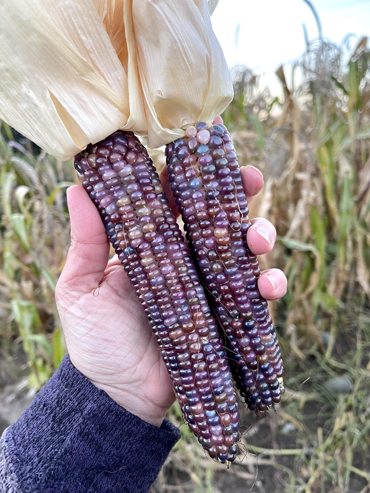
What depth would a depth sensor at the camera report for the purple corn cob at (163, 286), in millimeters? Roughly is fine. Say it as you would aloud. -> two hundred twenty-seven millimetres
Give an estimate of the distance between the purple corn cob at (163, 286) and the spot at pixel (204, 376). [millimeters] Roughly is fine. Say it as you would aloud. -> fifty-four millimetres
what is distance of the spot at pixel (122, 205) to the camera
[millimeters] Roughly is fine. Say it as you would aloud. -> two hundred twenty-five millimetres
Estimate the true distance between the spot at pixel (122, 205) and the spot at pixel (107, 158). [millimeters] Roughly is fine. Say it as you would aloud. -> twenty-six millimetres
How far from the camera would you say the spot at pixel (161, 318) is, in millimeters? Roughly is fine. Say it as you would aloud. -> two hundred twenty-nine millimetres
